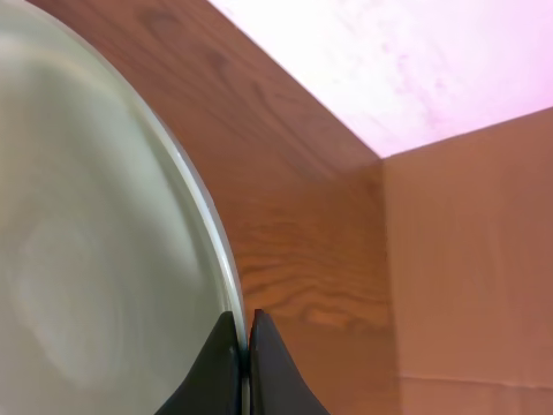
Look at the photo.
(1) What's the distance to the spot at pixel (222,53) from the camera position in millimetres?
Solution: 444mm
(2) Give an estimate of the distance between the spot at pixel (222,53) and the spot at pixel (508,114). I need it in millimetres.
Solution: 485mm
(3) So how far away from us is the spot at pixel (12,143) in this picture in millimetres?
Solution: 113mm
